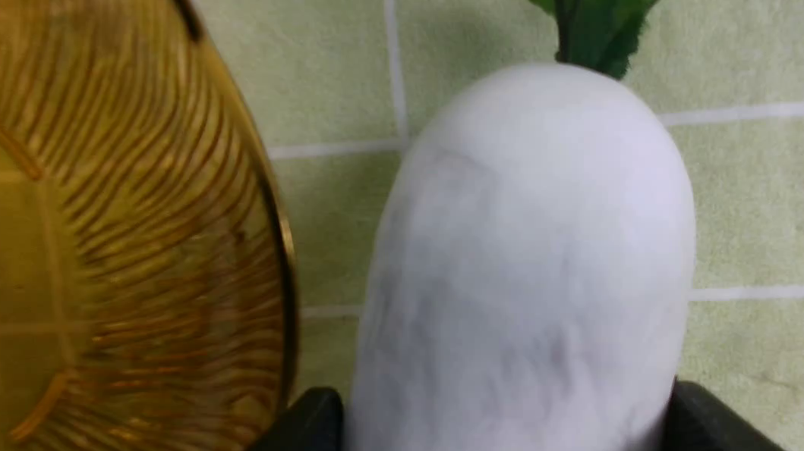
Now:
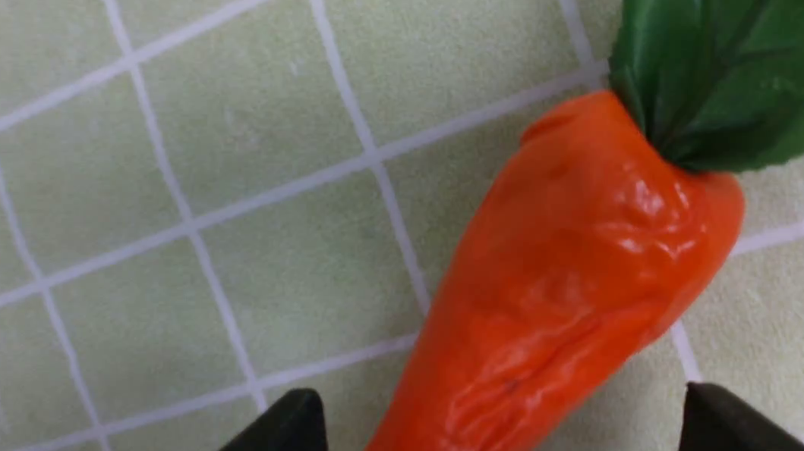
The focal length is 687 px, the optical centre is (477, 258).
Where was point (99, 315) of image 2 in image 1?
out of view
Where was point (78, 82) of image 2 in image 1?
out of view
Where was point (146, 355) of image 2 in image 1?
out of view
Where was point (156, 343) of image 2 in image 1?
out of view
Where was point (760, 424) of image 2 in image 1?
on the gripper
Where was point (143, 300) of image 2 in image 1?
out of view
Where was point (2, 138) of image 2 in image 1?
out of view
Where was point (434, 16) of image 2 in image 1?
out of view
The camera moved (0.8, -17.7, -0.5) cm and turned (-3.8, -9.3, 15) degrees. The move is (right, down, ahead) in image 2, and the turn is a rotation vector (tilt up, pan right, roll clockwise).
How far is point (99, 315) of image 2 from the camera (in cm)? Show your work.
Same point in image 1: out of view, so can't triangulate
Depth ≈ 16.6 cm
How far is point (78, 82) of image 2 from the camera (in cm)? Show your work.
Same point in image 1: out of view, so can't triangulate
Depth ≈ 15.7 cm
